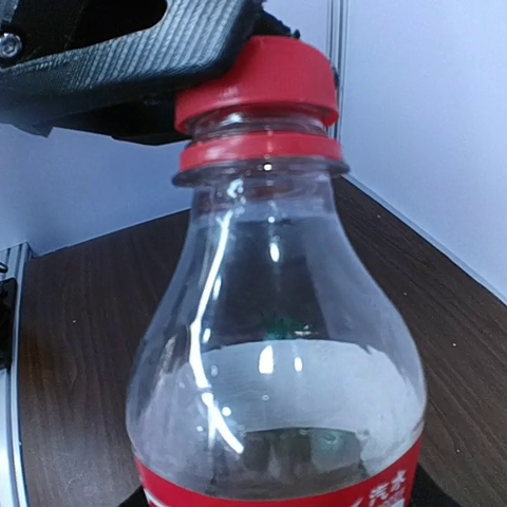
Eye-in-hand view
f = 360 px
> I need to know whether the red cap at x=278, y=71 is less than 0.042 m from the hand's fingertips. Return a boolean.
False
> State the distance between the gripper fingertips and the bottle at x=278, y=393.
From the fingertips, the distance to the bottle at x=278, y=393 comes to 1.9 in.
